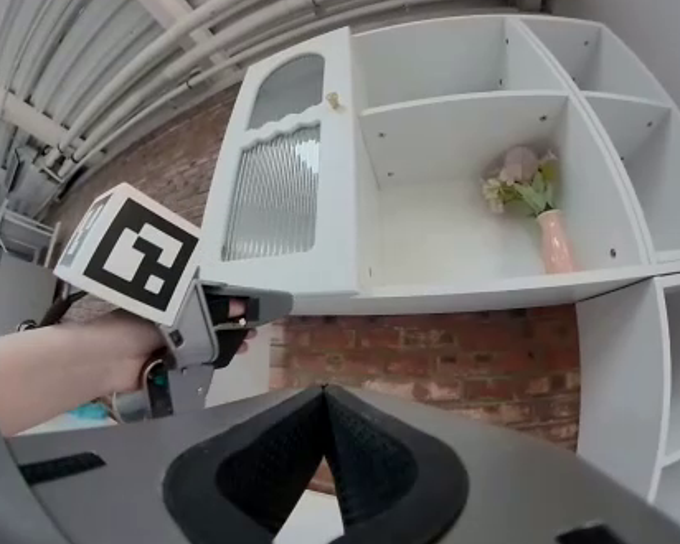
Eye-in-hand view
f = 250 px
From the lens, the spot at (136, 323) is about 0.134 m away.
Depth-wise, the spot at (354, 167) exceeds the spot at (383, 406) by 0.265 m.
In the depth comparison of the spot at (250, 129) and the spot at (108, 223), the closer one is the spot at (108, 223).
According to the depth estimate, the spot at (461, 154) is 0.476 m from the camera.
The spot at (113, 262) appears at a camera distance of 0.106 m.
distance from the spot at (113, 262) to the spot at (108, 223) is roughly 0.023 m
